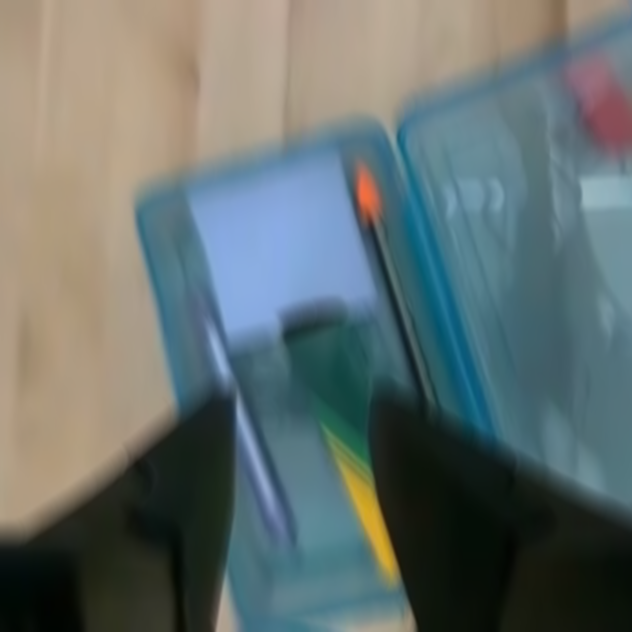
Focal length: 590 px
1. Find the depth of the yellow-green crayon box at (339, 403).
From the lens, the yellow-green crayon box at (339, 403) is about 8.6 inches away.
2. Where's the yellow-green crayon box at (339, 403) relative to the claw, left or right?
To reach the yellow-green crayon box at (339, 403), the hand has to go right.
